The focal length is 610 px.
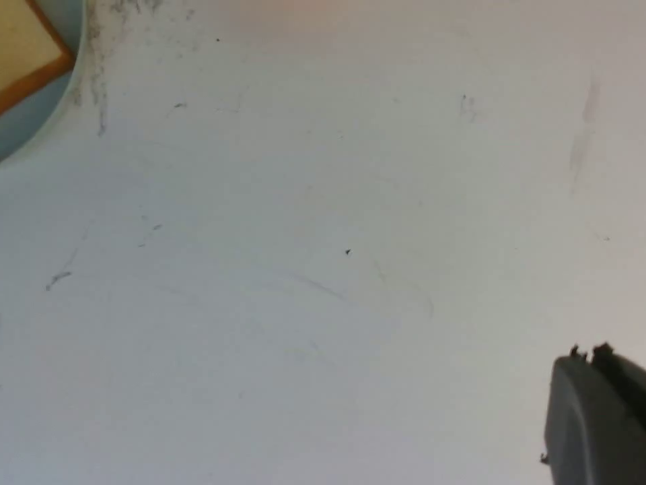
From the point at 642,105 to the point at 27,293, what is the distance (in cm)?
36.2

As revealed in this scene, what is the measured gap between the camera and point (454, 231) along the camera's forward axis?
0.338m

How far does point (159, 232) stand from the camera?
355 millimetres

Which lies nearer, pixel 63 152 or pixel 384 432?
pixel 384 432

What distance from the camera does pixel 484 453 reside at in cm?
32.5

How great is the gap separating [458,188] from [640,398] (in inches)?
10.09

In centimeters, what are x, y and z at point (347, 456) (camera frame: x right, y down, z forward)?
(1.3, 11.7, 33.3)

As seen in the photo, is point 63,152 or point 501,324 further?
point 63,152

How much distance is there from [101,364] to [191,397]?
2.17 inches

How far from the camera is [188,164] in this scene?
0.356 m

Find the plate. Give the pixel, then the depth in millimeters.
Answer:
[21, 135], 362 millimeters

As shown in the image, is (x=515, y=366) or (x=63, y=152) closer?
(x=515, y=366)

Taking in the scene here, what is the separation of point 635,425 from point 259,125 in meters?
0.296

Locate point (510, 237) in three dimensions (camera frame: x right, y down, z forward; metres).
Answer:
(0.104, -0.003, 0.335)

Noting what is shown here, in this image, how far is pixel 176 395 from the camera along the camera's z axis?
0.346m

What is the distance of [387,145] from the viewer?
1.135 ft

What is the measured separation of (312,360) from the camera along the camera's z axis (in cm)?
34.0

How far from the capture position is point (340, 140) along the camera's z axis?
0.349 m
